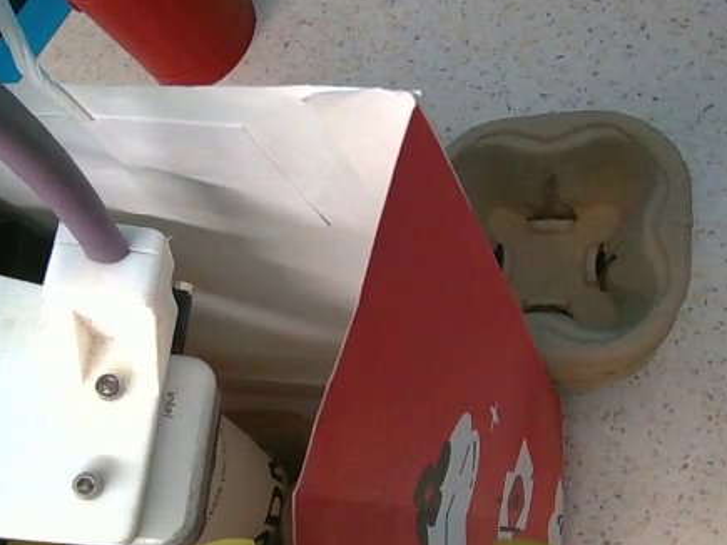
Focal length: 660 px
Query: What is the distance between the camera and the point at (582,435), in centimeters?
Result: 31.2 cm
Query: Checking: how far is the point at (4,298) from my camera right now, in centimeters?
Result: 13.5 cm
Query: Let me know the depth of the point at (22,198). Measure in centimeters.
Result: 16.8 cm
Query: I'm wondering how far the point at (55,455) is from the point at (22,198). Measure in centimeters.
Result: 7.5 cm
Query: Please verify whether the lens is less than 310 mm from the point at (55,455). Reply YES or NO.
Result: YES
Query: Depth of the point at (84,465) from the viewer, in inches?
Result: 4.9 in
